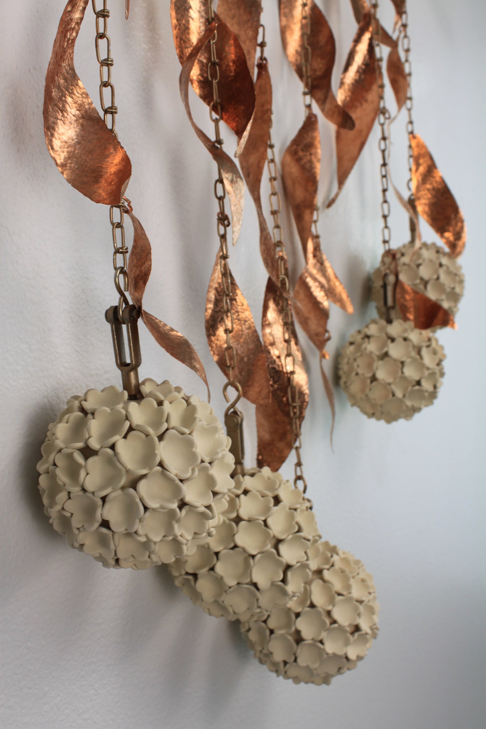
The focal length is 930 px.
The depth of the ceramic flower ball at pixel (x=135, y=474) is 54.3 cm.
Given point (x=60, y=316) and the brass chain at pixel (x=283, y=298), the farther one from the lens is the brass chain at pixel (x=283, y=298).
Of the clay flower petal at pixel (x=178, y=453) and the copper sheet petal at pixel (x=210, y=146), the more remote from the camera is the copper sheet petal.
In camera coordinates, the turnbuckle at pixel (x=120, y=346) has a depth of 58.8 cm.
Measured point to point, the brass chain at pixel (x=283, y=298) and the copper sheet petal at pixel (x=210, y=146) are 17.9 cm apart.
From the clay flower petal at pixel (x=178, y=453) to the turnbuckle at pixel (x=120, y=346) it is 8.2 cm.
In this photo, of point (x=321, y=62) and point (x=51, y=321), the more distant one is point (x=321, y=62).
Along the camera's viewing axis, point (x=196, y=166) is 73.7 cm out.
